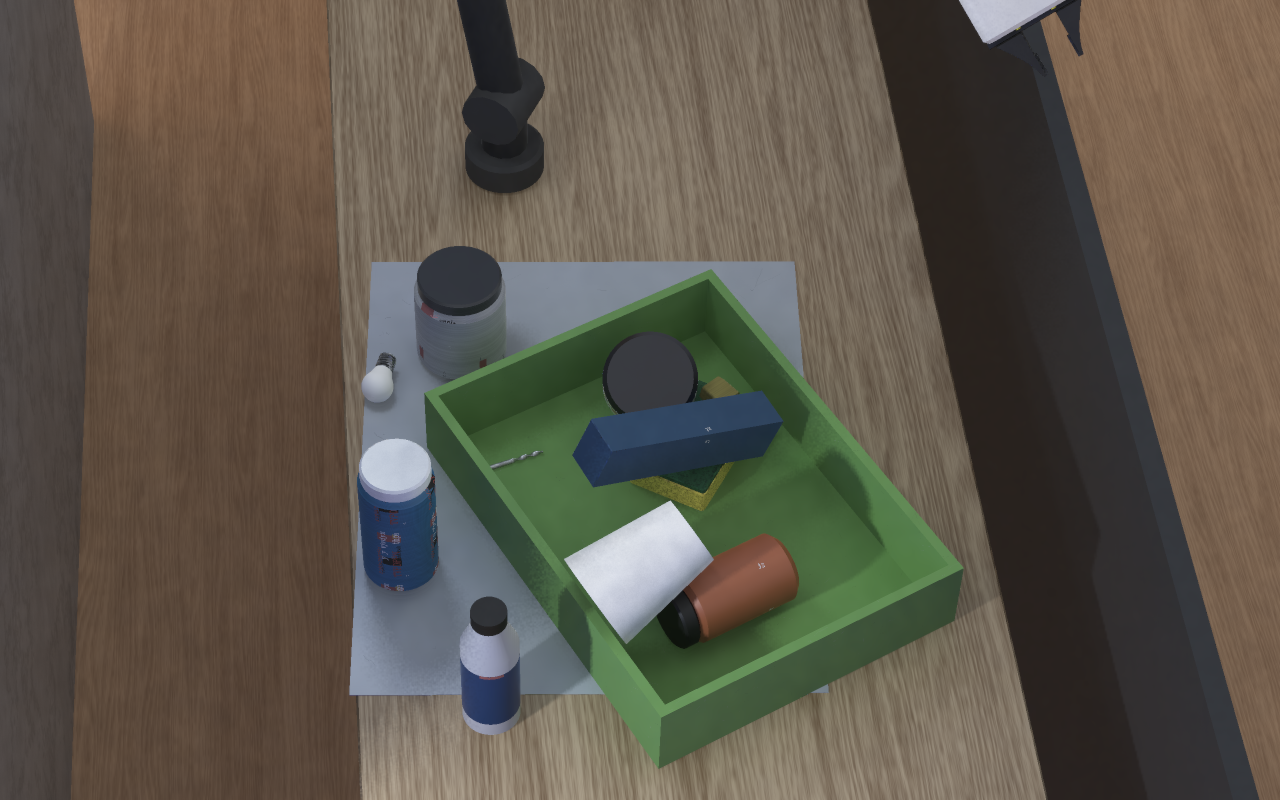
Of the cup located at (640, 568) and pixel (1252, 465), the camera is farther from pixel (1252, 465).
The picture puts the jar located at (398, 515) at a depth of 2.40 m.
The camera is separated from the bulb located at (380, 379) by 2.61 m.
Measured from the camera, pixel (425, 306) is 2.59 m away.
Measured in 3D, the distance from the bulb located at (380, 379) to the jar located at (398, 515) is 0.24 m.
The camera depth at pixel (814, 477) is 2.58 m.
